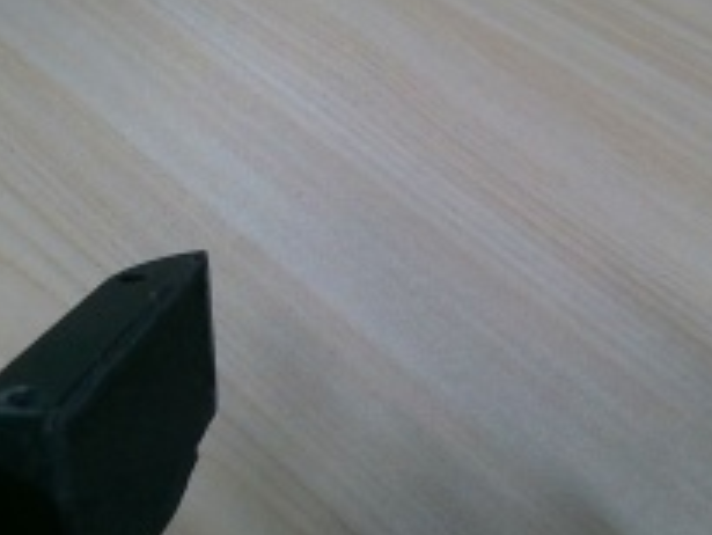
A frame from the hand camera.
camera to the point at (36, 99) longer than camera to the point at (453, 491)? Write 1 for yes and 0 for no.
1

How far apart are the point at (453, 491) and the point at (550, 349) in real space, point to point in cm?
3.3 cm

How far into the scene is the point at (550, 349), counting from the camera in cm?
14.2 cm

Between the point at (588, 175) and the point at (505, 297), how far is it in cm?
3.7 cm

